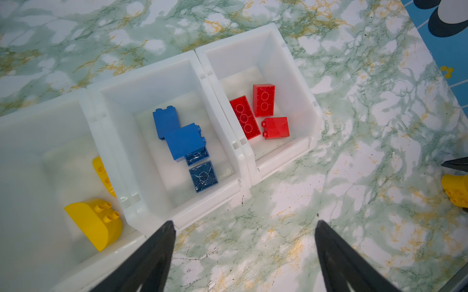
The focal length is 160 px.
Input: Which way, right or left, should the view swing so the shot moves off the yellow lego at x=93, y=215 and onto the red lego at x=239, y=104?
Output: right
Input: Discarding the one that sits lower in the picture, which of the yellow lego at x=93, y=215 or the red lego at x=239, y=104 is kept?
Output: the red lego
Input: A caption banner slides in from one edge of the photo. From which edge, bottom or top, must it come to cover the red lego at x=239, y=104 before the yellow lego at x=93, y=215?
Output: top
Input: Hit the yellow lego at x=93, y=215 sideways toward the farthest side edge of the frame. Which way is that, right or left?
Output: right
